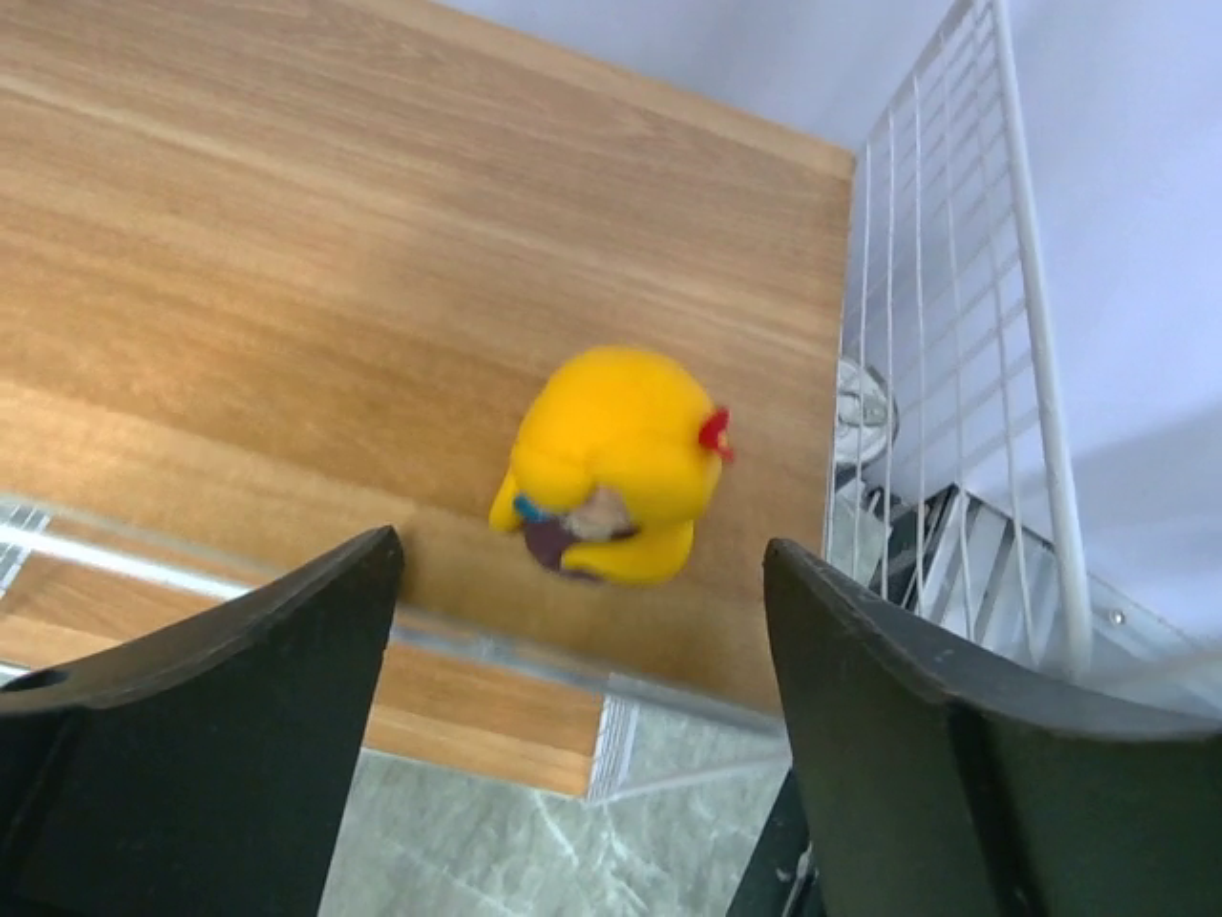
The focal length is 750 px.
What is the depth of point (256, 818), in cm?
9.3
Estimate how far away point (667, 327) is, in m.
0.20
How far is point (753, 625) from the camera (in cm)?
16.7
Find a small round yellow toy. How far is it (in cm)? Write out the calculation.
Location: (621, 447)
Endpoints: (521, 424), (708, 507)
Size in pixels = √((708 - 521)² + (507 - 424)²) = 205 px
Real size ≈ 3.5 cm
Distance = focal length · real size / size in pixels = 750 · 3.5 / 205 = 12.8 cm
